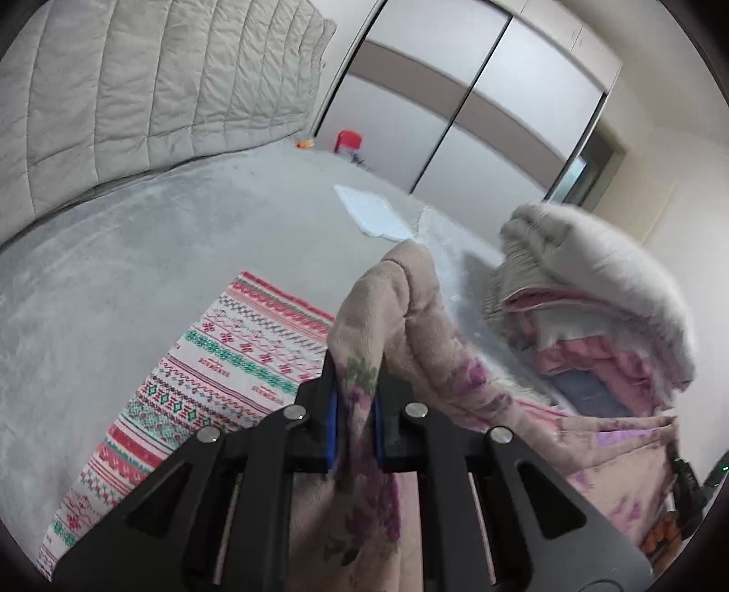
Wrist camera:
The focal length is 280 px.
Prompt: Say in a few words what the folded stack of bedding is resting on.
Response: on the bed

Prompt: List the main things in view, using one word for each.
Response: gripper, blanket, mat, bed, headboard, wardrobe, bedding

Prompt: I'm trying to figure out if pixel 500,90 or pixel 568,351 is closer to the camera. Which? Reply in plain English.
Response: That's pixel 568,351.

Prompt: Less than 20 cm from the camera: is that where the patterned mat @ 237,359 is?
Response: No.

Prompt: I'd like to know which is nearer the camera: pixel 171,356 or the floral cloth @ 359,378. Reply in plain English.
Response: The closer one is the floral cloth @ 359,378.

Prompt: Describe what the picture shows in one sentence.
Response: A black two-jawed gripper holds up a pinkish-beige floral cloth over a grey bed with a patterned mat and a pile of folded bedding, with a white sliding-door wardrobe behind.

